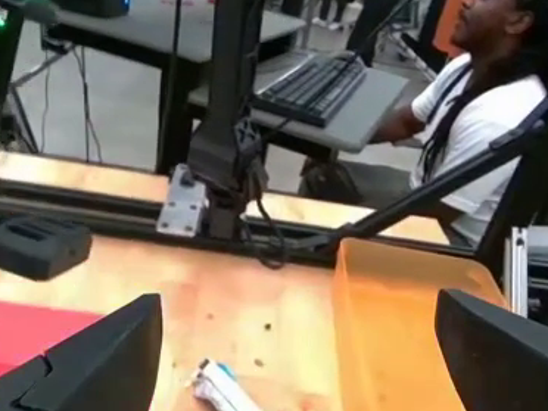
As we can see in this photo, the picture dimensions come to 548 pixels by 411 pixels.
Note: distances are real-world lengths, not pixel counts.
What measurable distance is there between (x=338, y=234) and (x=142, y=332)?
54.5cm

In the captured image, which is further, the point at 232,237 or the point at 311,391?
the point at 232,237

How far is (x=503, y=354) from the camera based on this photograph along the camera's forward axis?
8.2 cm

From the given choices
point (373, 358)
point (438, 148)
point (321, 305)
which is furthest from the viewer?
point (438, 148)

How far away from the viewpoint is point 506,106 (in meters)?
1.096

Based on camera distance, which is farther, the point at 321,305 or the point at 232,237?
the point at 232,237

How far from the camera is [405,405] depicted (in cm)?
46.7

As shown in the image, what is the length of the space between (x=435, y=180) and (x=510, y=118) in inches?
23.69

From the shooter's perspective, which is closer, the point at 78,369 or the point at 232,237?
the point at 78,369

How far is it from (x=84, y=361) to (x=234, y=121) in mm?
484

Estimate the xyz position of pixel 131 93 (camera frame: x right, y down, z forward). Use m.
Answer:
(-1.021, -0.799, 3.399)

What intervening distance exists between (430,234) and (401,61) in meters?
4.955

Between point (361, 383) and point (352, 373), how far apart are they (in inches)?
0.69

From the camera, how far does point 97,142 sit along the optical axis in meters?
2.690

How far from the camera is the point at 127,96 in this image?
10.922 ft

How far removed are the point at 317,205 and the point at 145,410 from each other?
2.288 ft

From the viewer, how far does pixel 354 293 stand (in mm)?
599

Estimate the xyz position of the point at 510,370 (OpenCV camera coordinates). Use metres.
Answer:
(0.040, 0.028, 0.081)

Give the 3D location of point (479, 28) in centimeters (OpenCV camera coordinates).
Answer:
(48.3, -41.6, 115.7)

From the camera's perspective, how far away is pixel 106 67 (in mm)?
3784

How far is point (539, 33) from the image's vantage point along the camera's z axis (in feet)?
3.573

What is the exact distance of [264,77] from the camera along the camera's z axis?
1.107 m

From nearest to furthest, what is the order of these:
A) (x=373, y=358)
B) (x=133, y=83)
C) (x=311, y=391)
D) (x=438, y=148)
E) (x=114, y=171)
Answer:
(x=311, y=391), (x=373, y=358), (x=114, y=171), (x=438, y=148), (x=133, y=83)
